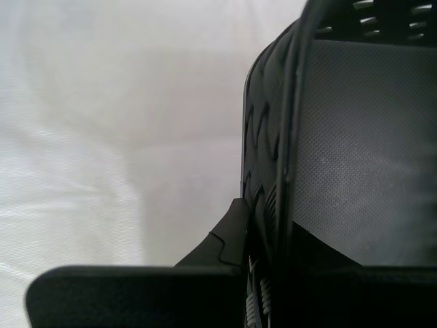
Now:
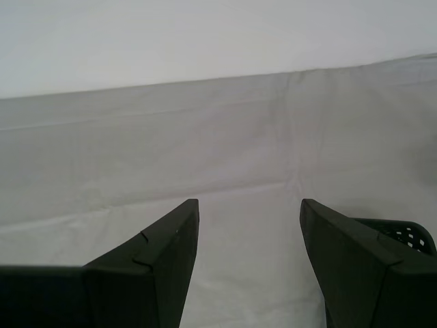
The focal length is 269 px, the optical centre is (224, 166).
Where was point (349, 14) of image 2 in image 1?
out of view
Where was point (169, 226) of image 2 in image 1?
on the gripper
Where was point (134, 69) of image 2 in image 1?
out of view
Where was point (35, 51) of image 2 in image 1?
out of view
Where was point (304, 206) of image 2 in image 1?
on the gripper
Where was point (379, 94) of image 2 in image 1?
out of view
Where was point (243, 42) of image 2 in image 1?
out of view
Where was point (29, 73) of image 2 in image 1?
out of view
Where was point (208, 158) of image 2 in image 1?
out of view
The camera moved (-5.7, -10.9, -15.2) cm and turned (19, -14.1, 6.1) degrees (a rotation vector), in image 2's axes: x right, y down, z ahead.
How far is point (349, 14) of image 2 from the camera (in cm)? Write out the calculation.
Same point in image 1: out of view, so can't triangulate
Depth ≈ 42.9 cm
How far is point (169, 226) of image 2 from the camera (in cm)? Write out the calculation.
Same point in image 1: it moves with the camera, so can't triangulate
Depth ≈ 7.7 cm
